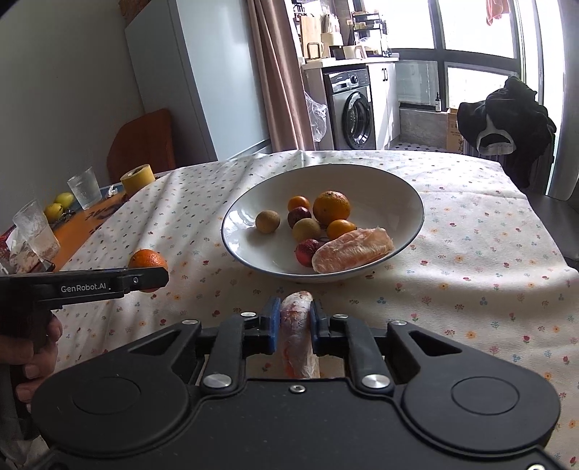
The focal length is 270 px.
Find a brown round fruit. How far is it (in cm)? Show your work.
Location: (268, 219)
Edge pixels: (255, 221), (279, 221)
Apparent size = 279 - 255 = 24 px
Real size: about 2.7 cm
Distance = focal length * real size / apparent size = 270 * 2.7 / 24 = 30.4 cm
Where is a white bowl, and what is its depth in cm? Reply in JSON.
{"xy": [383, 199], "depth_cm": 29.6}
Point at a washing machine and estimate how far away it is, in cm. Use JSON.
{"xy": [348, 95], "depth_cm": 162.5}
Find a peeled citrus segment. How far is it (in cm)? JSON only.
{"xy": [360, 247], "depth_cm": 23.0}
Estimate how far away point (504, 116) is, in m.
0.736
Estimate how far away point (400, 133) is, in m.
2.560
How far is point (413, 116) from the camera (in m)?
2.356
